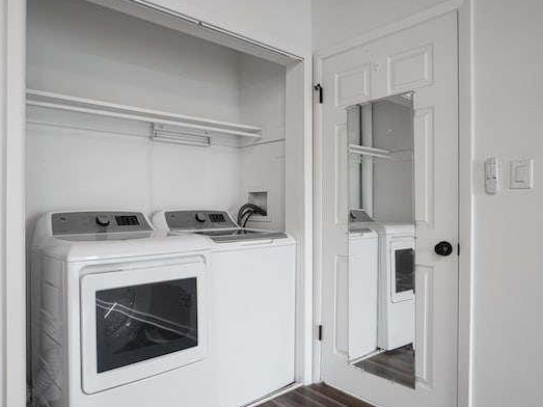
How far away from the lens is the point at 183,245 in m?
1.75

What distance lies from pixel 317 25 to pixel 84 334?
7.17ft

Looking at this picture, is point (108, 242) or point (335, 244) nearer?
point (108, 242)

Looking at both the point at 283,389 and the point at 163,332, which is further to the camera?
the point at 283,389

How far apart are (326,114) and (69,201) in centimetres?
164

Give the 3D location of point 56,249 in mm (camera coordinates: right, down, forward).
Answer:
(-900, 193, 1530)

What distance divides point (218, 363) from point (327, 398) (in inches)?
27.8

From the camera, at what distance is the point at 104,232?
200cm

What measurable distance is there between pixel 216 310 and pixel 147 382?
0.50 meters

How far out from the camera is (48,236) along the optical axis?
1791 millimetres

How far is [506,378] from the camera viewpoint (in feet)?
5.46

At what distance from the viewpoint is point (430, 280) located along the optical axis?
74.7 inches

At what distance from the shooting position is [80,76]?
7.35 ft

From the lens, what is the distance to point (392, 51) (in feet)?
6.70

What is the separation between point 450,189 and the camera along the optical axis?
71.7 inches

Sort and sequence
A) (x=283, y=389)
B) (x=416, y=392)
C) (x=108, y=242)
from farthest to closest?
(x=283, y=389), (x=416, y=392), (x=108, y=242)

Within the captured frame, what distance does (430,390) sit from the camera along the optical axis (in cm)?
189

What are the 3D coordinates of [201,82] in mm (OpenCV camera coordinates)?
(-533, -921, 2845)

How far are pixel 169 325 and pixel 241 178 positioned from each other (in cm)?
152

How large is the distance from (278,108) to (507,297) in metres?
1.76

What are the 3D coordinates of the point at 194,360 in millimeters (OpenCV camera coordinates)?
(-366, 746, 1766)

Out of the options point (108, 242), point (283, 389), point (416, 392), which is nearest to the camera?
point (108, 242)

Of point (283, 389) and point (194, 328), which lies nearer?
point (194, 328)
